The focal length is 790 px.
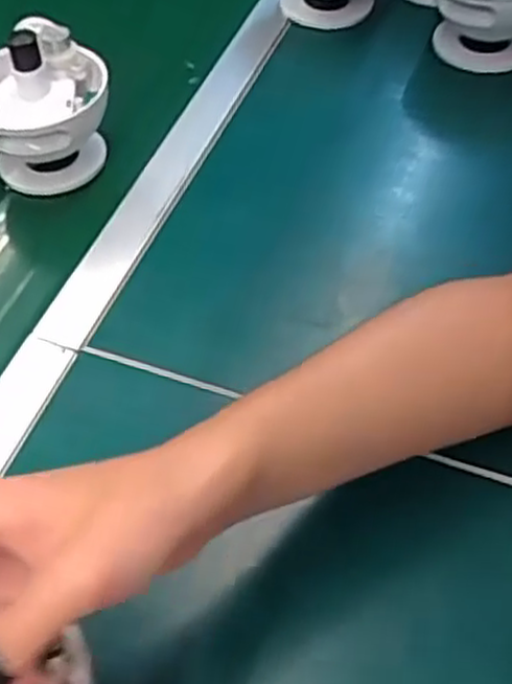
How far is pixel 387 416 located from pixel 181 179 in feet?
1.154

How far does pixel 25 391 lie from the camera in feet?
1.811

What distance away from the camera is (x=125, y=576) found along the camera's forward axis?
28.5 centimetres

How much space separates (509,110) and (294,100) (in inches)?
7.48

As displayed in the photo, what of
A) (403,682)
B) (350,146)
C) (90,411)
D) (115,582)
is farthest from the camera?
(350,146)

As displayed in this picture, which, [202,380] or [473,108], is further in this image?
[473,108]

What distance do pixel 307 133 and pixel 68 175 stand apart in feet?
0.684

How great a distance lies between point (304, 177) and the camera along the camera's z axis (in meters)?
0.672

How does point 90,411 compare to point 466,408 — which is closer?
point 466,408

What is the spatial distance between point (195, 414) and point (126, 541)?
0.241 meters

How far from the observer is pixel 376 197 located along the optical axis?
67.0 cm

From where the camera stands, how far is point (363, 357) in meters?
0.385

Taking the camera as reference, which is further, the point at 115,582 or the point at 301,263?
the point at 301,263

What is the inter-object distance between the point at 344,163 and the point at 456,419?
1.016 ft

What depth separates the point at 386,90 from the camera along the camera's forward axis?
2.431 ft

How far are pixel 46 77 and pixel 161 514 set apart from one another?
1.473ft

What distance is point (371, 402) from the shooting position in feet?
1.270

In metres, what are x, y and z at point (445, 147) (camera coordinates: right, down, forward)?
(0.161, -0.165, 0.705)

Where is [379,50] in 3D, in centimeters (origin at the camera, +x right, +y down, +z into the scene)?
(11.7, -27.7, 78.9)

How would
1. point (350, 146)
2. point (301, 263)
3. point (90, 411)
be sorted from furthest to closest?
point (350, 146) > point (301, 263) > point (90, 411)

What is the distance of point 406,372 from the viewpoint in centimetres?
39.9

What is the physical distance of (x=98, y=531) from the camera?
0.955 feet

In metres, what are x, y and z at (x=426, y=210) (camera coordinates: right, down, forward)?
(0.138, -0.106, 0.668)
